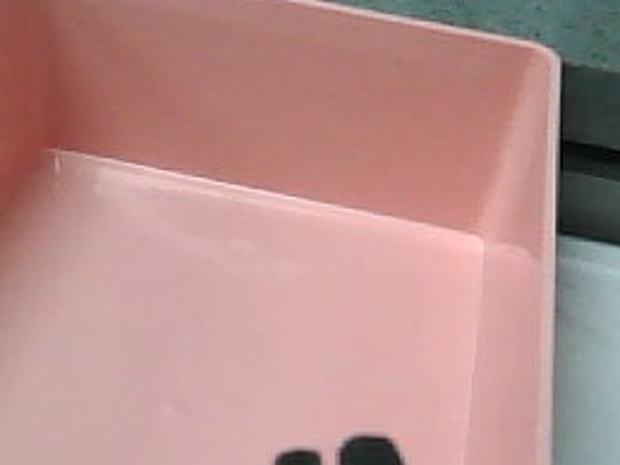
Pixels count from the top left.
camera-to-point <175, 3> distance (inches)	20.0
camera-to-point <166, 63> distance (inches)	20.7
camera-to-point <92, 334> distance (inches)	18.4
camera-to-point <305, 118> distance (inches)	20.9
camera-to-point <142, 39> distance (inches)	20.5
